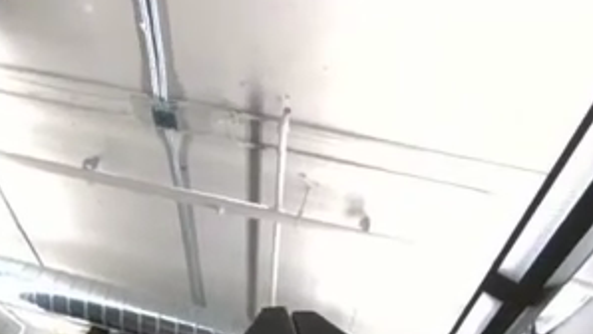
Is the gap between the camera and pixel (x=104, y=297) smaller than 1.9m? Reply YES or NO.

NO

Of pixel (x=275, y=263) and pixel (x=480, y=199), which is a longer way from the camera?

Pixel (x=275, y=263)

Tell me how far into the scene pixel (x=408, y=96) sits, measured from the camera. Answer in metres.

Approx. 2.51m

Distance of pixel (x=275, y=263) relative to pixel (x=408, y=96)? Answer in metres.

Approx. 1.43m

